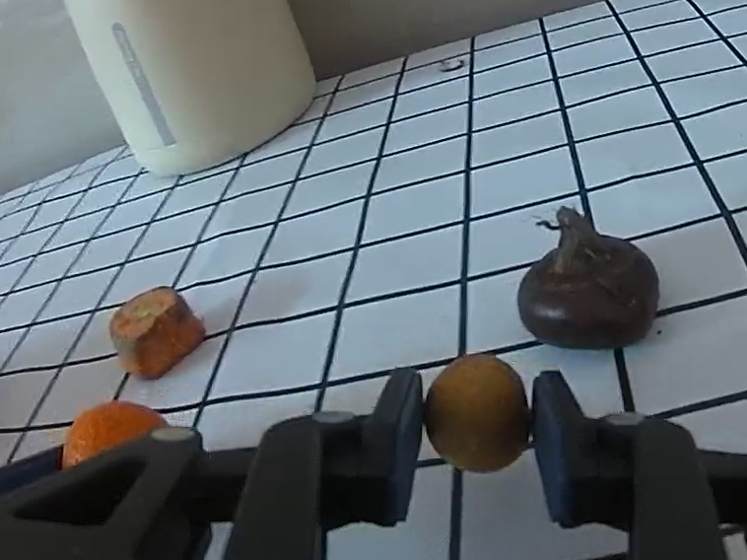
Judging by the image, how wide do you think the dark pointed fruit at pixel [591, 293] is? In inches, please.
=> roughly 1.4 in
Distance of the dark pointed fruit at pixel [591, 293] relative to the brown fruit at pixel [476, 404]? In inches, please.
=> roughly 2.8 in
What's the camera's distance to the dark pointed fruit at pixel [591, 293]? In inches, please.
=> roughly 7.6 in
